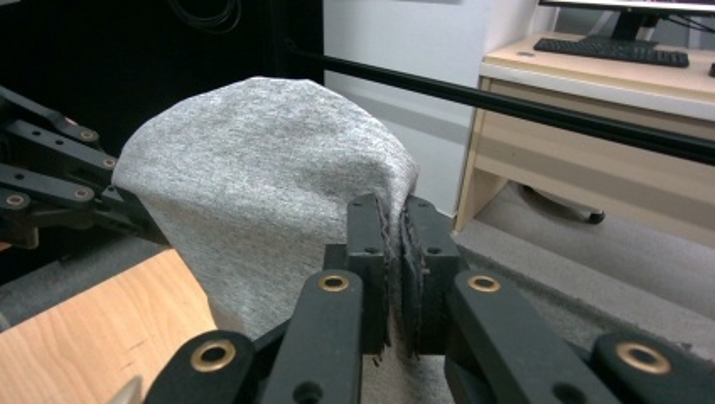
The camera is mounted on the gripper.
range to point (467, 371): 68 millimeters
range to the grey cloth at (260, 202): 131 millimeters
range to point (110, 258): 1433 millimeters
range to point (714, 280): 1345 millimeters
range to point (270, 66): 1409 millimeters
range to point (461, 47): 1197 millimeters
